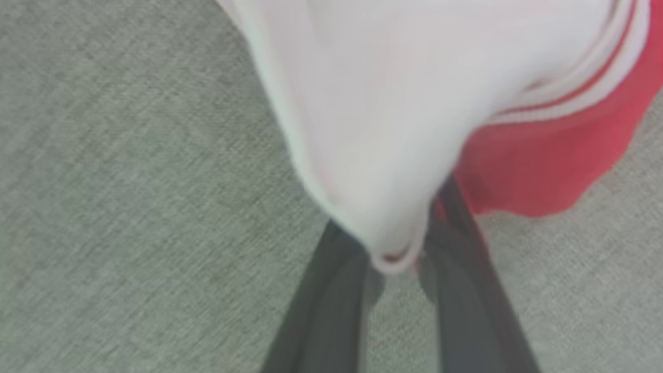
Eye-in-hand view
[INFO] further back: pixel (143, 25) or pixel (10, 254): Pixel (10, 254).
[INFO] depth of pixel (90, 262): 14.3 cm.
[INFO] pixel (55, 103) depth value: 12.9 cm.
[INFO] pixel (418, 343) distance from pixel (55, 103): 11.9 cm.
